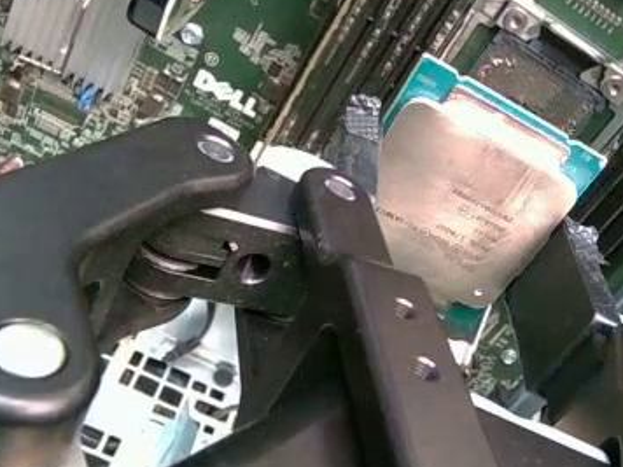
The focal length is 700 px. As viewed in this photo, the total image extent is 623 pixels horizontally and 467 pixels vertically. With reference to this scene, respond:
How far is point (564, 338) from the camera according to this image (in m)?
0.124

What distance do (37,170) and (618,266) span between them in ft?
0.883

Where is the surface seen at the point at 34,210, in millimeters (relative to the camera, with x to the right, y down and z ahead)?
(-29, -2, 78)

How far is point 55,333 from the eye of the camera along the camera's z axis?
0.065m

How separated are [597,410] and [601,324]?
0.020 m

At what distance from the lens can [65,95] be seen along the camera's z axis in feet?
0.958

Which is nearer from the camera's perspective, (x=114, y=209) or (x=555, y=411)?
(x=114, y=209)

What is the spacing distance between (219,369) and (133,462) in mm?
73

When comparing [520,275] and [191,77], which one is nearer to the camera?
[520,275]

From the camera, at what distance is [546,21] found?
0.789 ft

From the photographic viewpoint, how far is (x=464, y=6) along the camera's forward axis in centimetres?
24.7

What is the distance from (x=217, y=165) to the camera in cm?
10.2

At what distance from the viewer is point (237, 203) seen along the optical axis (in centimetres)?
10.4

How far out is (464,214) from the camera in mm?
142

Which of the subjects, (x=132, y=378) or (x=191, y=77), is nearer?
(x=191, y=77)

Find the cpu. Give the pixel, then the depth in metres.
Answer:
(478, 202), 0.140 metres

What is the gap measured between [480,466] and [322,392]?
0.065 ft

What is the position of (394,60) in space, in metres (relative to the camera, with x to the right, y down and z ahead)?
(0.031, -0.065, 0.260)
